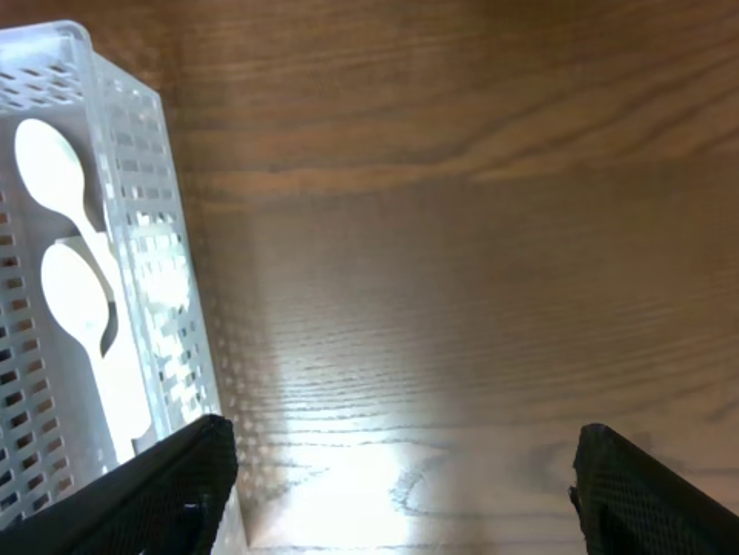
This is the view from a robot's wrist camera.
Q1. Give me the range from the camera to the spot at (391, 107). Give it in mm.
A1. 308 millimetres

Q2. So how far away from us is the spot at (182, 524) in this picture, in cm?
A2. 8.5 centimetres

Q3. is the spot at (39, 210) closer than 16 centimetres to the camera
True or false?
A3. false

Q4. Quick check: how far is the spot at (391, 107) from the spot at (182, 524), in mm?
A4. 271 millimetres

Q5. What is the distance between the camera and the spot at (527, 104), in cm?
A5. 30.3 centimetres

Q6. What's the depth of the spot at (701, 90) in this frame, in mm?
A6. 294 millimetres

